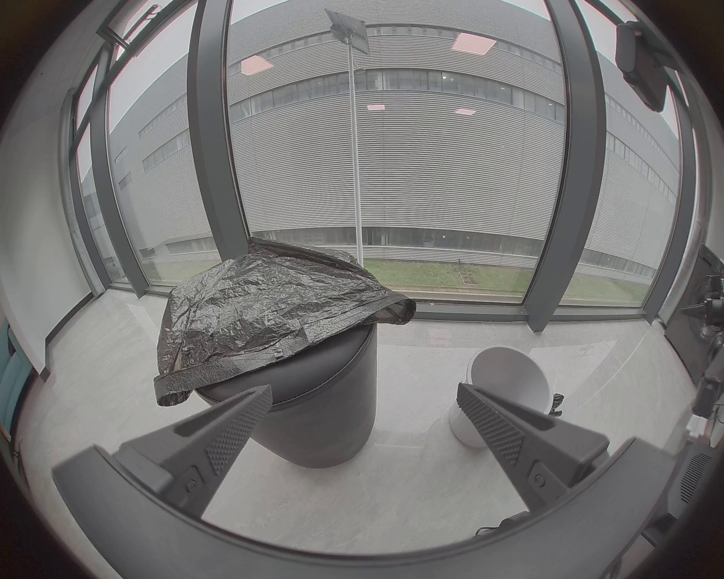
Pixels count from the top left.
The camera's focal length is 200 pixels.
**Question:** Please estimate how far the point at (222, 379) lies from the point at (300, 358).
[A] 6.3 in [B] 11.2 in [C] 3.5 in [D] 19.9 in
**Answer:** [C]

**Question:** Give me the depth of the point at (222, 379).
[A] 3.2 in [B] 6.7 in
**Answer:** [B]

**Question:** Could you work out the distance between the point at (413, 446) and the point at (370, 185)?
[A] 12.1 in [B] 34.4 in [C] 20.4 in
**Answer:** [B]

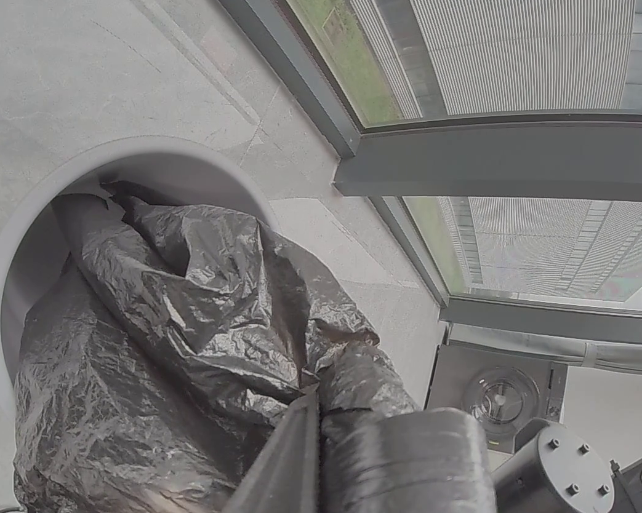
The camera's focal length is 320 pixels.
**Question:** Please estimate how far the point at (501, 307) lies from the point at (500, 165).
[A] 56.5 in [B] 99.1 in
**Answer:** [A]

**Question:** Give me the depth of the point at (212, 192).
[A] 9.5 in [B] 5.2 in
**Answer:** [A]

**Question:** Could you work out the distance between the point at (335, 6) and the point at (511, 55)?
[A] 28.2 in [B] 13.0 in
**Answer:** [B]

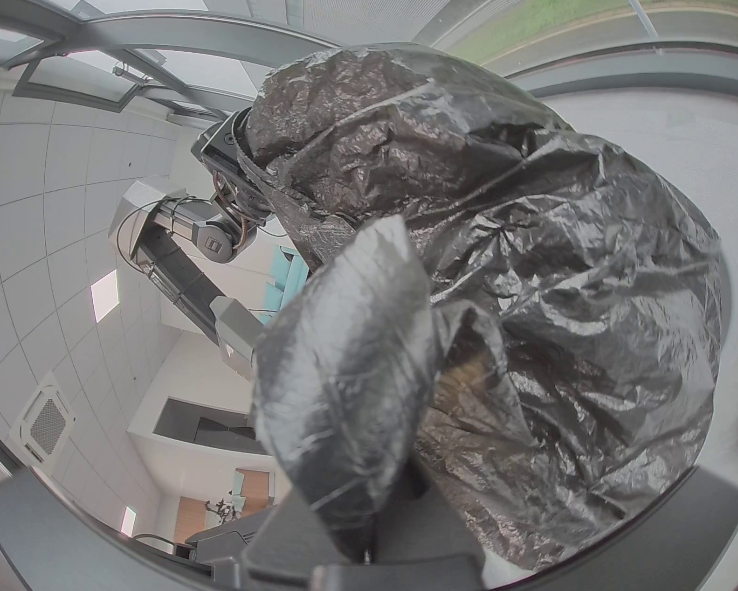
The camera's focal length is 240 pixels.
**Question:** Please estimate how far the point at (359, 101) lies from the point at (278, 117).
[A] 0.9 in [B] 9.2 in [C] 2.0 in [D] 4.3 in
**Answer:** [C]

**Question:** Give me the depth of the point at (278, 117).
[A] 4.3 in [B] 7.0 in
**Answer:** [A]

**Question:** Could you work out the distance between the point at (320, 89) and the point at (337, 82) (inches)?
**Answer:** 0.4 in.

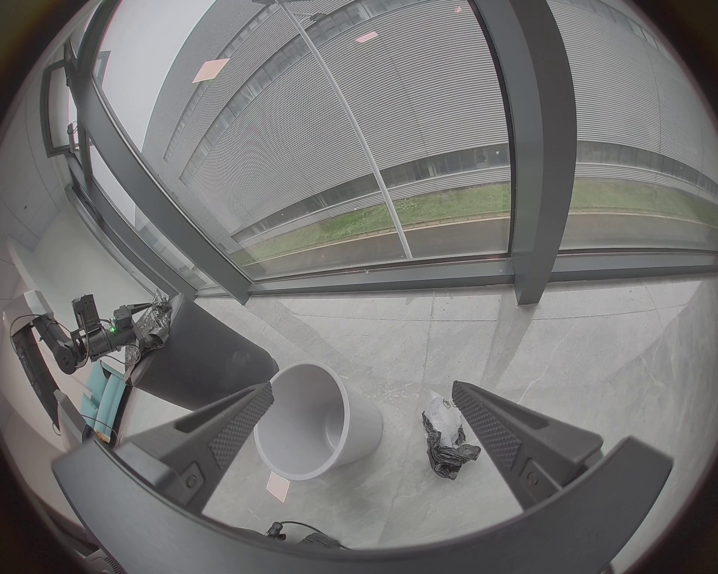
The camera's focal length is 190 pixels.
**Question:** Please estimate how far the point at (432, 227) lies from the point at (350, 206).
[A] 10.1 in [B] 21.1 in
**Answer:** [A]

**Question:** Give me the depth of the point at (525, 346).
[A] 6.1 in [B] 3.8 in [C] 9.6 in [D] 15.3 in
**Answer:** [D]

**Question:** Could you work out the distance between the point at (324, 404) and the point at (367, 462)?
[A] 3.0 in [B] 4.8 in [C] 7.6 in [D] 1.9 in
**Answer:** [C]

